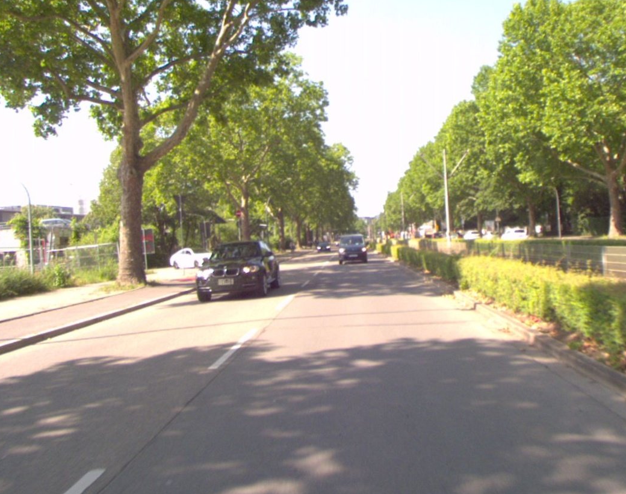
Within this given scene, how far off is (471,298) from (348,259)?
2056 cm

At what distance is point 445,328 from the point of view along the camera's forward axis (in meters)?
9.99

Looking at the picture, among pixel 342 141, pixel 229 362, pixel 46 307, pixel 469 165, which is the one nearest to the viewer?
pixel 229 362

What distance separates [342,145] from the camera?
7157 cm

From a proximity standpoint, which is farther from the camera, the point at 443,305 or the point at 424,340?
the point at 443,305

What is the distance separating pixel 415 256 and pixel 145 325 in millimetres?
14648

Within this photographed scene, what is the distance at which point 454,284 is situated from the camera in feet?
52.5

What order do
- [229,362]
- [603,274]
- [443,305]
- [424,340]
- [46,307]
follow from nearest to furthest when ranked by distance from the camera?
[229,362], [424,340], [443,305], [603,274], [46,307]

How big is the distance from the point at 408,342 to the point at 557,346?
2380 mm

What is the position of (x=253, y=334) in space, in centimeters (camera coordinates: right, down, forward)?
(-102, 159, 1017)

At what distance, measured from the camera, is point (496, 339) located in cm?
884

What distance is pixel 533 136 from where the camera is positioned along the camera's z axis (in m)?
44.1

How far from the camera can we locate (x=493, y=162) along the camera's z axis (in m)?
59.0

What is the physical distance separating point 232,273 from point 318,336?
660 cm

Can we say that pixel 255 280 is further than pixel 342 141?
No

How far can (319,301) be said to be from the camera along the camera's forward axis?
14.9 meters

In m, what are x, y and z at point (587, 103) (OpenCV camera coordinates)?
(19.59, -10.12, 37.25)

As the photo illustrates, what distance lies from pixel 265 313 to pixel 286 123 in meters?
31.5

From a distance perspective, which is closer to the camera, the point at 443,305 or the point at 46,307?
the point at 443,305

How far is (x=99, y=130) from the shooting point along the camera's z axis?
2955 cm

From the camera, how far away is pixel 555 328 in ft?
23.5

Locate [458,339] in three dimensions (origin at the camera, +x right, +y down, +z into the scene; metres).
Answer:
(2.46, 1.53, 8.91)

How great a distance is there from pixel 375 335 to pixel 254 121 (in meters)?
31.6
